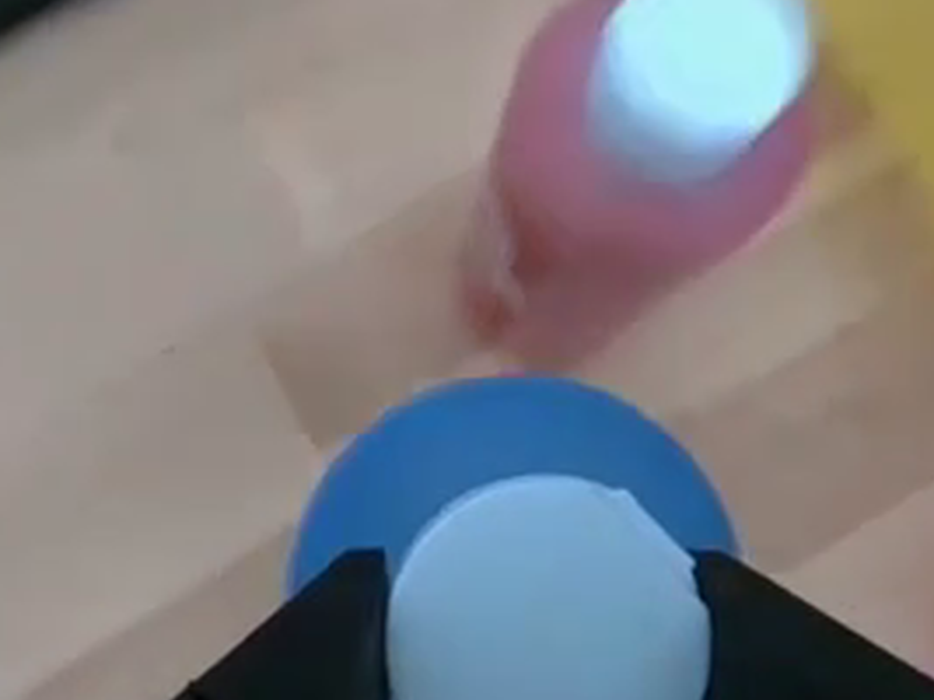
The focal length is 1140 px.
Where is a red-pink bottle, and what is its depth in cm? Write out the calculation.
Position in the image: (648, 152)
Edges: (543, 25), (713, 260)
Apparent size = sqrt((713 - 543)^2 + (260 - 25)^2) = 290 px
Physical size ≈ 4.6 cm
Distance from the camera = focal length * physical size / apparent size = 1140 * 4.6 / 290 = 18.1 cm
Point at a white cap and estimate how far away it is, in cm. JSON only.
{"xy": [547, 617], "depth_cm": 9.1}
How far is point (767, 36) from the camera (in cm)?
15.7
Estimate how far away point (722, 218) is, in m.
0.180
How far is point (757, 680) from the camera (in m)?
0.083
